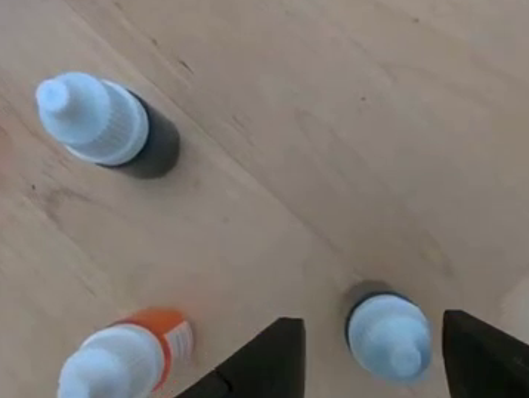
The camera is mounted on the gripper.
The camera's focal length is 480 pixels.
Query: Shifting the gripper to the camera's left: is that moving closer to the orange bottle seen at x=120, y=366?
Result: Yes
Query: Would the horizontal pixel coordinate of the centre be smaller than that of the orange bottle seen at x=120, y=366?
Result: No
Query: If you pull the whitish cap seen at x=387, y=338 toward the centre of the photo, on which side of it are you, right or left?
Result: Left
